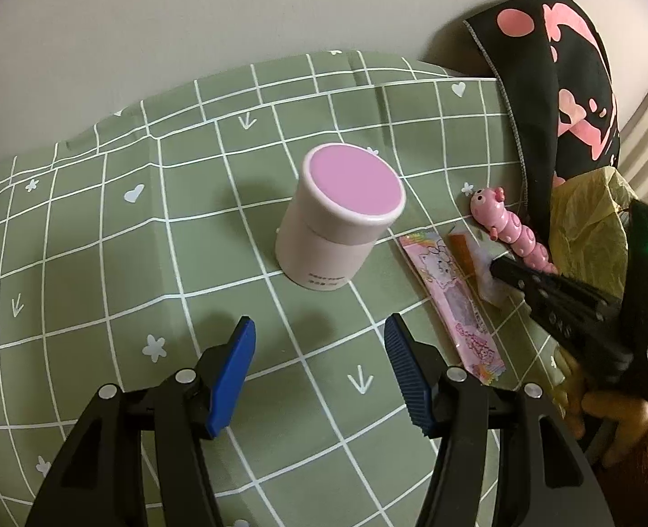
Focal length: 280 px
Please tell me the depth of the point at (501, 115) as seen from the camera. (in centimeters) about 20.1 cm
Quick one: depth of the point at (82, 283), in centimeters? about 11.6 cm
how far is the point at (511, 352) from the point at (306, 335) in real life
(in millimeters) about 168 mm
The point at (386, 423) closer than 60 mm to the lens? nope
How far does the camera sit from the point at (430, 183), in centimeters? about 23.8 cm
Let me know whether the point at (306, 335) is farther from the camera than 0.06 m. yep
